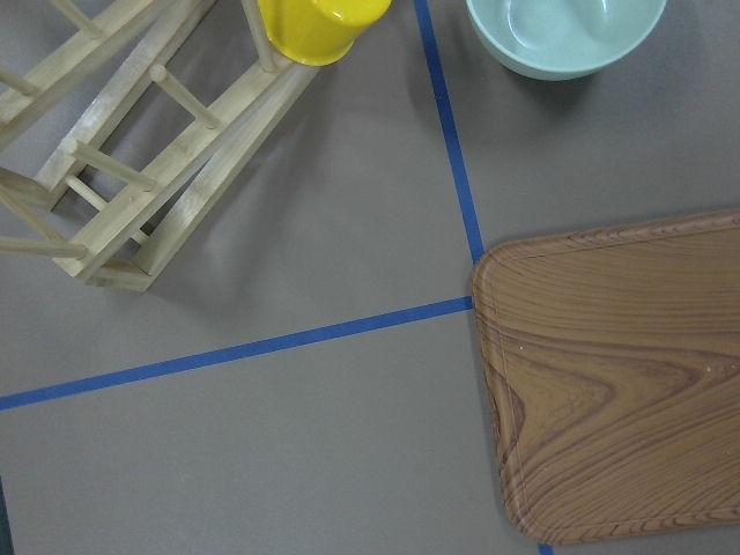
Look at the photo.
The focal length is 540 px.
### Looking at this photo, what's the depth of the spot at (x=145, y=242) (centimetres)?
40.4 cm

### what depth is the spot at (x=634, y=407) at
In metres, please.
0.379 m

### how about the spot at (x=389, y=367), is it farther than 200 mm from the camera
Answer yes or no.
yes

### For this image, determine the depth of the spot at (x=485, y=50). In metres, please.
0.411 m

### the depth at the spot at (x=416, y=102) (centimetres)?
41.2 cm

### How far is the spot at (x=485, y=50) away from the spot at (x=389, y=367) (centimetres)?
25.2 cm

